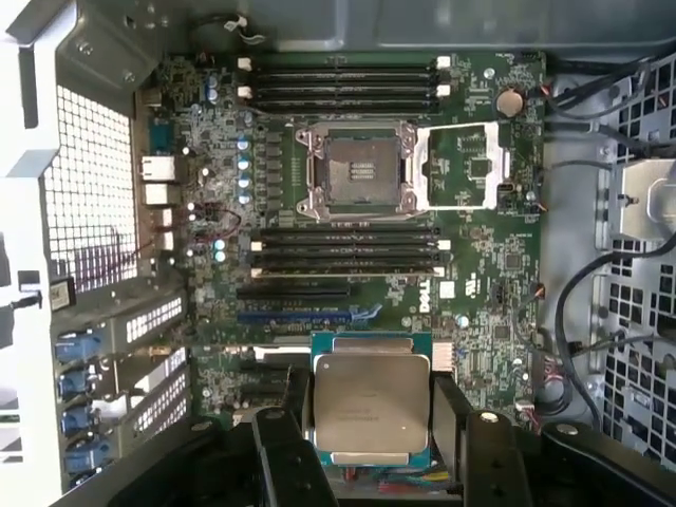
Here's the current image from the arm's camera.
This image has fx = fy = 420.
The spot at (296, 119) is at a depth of 12.7in.
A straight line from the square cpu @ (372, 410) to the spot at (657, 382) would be 10.1in long.
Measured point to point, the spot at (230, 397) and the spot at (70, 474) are 5.4in apart.
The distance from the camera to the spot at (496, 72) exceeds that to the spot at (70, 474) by 4.0in.
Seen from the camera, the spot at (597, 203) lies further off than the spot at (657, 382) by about 2.2in.
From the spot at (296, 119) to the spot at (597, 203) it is 10.2in.
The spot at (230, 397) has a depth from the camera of 13.6in.
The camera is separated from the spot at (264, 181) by 12.8in.
